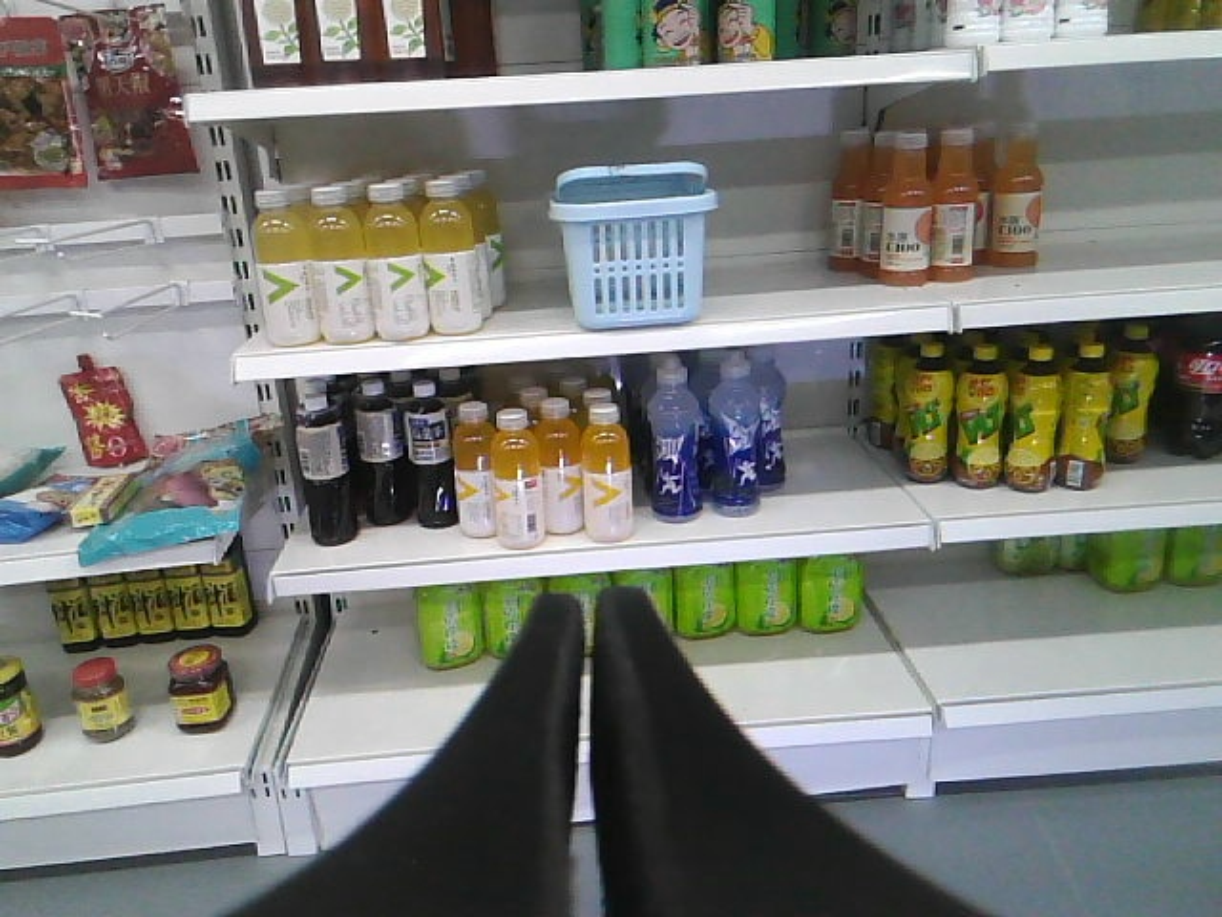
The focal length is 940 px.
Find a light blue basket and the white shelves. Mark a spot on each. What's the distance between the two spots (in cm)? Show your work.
Light blue basket: pixel (634, 266), depth ≈ 111.8 cm
White shelves: pixel (804, 694), depth ≈ 135.5 cm
Difference across the image ≈ 62.8 cm
Depth difference = 135.5 − 111.8 = 23.7 cm
Distance = √(difference across the image² + depth difference²) = √(62.8² + 23.7²) = 67.1 cm
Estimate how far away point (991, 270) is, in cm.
133.7
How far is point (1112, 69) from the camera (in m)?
1.430
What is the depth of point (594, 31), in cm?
122.7
